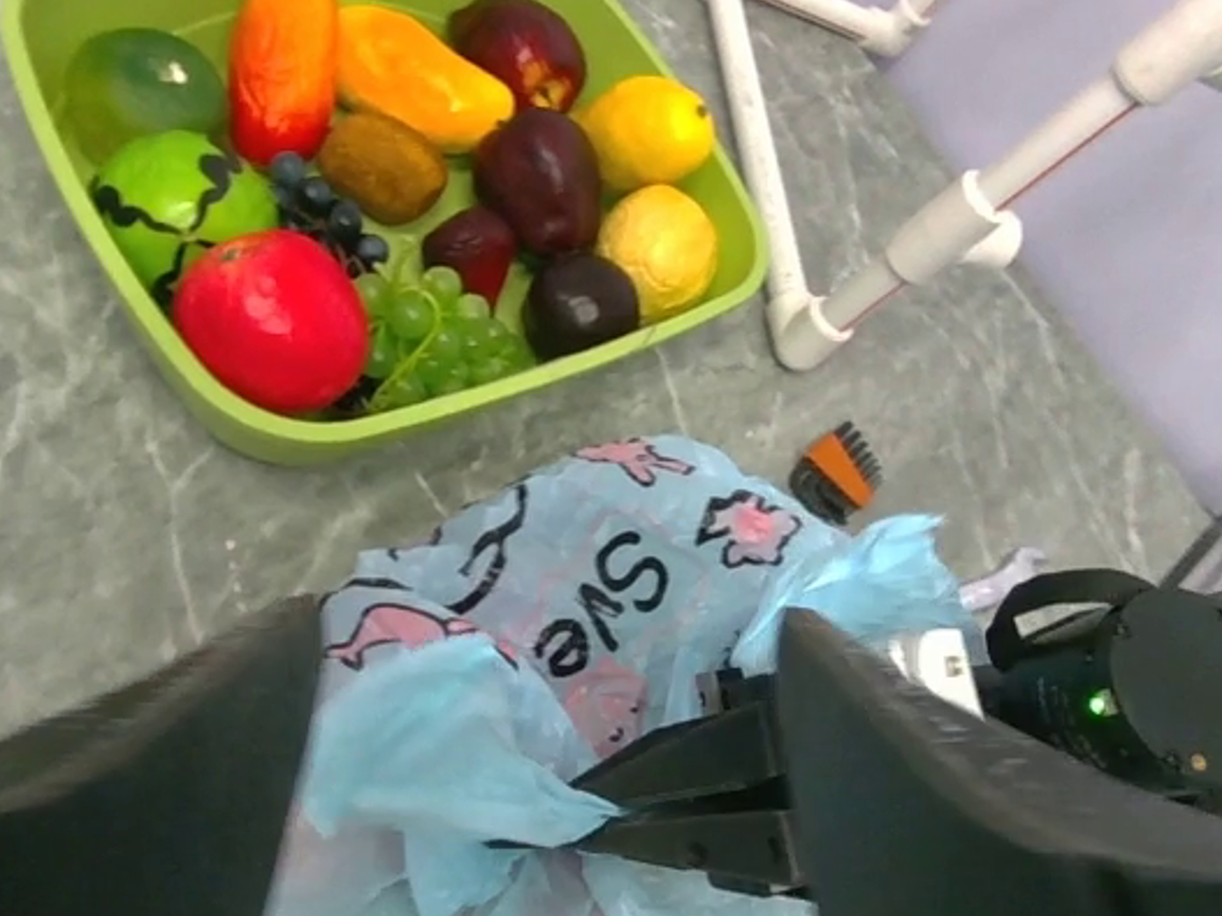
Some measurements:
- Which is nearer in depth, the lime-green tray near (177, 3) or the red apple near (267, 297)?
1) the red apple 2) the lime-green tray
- 1)
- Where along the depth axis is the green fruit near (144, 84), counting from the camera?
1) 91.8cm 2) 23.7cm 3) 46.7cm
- 3)
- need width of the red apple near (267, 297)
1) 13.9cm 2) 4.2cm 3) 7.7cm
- 3)
